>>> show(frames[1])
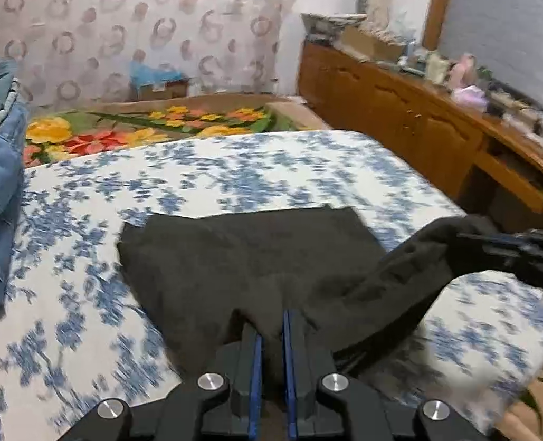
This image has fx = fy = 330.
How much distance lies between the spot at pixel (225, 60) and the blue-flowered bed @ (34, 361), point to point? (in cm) about 214.9 cm
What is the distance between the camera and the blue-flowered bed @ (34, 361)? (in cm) about 17.3 cm
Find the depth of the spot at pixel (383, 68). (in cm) about 161.9 cm
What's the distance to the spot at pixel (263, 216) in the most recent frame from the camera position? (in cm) about 32.1 cm
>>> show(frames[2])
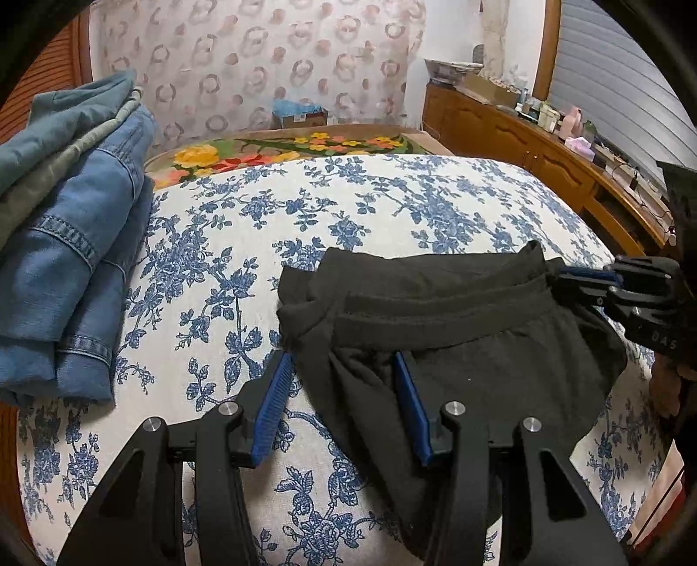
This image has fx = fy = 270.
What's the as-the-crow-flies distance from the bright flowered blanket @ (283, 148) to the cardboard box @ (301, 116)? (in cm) about 71.6 cm
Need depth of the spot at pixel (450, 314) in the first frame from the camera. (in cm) about 26.2 cm
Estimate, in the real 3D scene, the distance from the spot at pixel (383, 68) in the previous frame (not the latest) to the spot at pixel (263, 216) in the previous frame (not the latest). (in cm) about 167.5 cm
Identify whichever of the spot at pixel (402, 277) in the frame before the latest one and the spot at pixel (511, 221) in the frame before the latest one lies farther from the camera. the spot at pixel (511, 221) in the frame before the latest one
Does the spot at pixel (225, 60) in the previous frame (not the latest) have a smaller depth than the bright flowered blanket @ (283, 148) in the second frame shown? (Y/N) N
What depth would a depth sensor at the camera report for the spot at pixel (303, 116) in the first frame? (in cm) about 144.5 cm
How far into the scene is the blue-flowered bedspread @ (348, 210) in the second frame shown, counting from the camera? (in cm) about 22.4 cm
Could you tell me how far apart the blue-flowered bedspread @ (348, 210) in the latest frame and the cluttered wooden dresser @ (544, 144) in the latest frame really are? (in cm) about 142.2 cm
